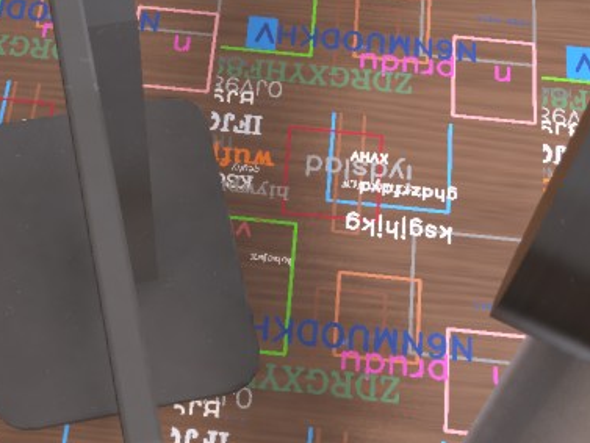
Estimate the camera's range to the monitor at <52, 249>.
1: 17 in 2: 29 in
2
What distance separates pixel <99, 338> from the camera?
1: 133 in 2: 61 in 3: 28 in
3
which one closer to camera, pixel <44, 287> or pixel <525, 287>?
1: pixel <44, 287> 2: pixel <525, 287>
2
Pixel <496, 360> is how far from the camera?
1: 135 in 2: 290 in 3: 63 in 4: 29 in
4
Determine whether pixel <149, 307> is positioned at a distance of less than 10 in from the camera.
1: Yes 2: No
2
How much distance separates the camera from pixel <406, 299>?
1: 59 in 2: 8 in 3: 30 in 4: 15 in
3
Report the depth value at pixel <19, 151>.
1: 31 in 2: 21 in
1
